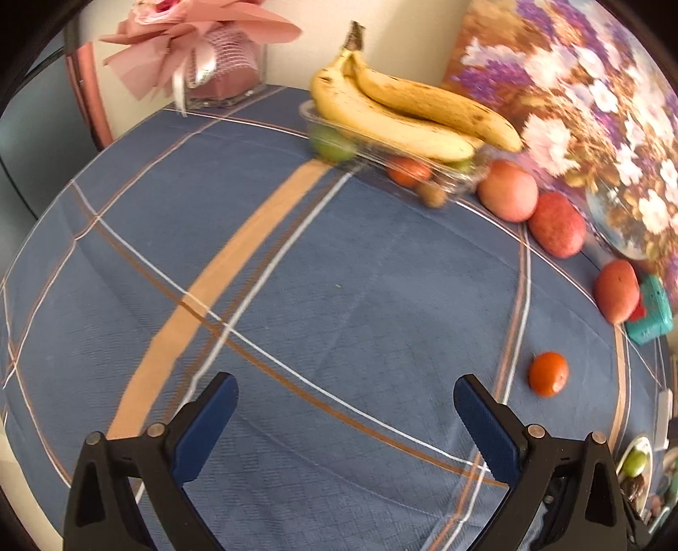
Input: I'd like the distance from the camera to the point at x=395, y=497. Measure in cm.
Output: 11.8 cm
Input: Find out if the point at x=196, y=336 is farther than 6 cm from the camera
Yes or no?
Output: yes
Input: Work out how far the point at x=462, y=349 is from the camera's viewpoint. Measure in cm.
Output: 16.4 cm
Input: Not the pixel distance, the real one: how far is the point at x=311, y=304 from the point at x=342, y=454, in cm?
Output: 9.5 cm
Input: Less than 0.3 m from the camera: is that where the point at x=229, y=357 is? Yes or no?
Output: yes
